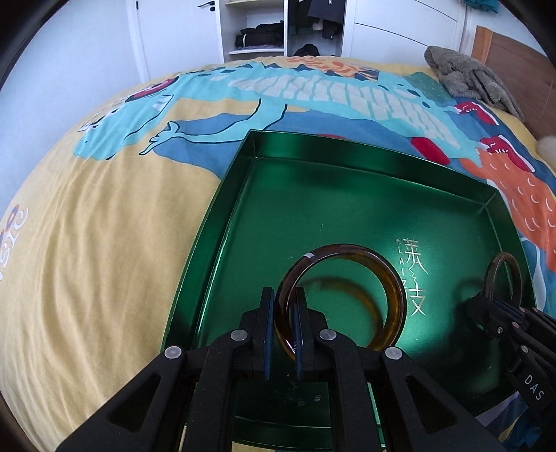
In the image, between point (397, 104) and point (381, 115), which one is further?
point (397, 104)

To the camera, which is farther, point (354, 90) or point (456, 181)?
point (354, 90)

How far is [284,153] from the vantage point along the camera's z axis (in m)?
0.19

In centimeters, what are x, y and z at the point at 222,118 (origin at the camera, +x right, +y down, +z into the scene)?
(-8.3, -16.5, 25.8)

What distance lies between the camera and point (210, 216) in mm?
127

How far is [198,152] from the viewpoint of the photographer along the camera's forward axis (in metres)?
0.21

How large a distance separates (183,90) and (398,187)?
47.9 centimetres

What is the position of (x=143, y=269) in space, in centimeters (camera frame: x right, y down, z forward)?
(-10.6, 2.5, 13.7)

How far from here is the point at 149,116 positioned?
0.29 metres

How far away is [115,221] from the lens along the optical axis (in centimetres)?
16.3

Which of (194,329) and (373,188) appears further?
(373,188)

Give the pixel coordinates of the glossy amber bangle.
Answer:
[389,299]

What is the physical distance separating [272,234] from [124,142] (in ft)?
0.97

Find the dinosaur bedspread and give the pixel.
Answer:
[87,243]

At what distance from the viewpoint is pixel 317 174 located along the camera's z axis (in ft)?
0.62

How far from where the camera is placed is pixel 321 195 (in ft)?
0.58

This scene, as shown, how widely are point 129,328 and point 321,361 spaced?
130 mm

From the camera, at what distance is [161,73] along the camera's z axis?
54.17 inches

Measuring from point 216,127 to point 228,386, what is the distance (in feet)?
0.90
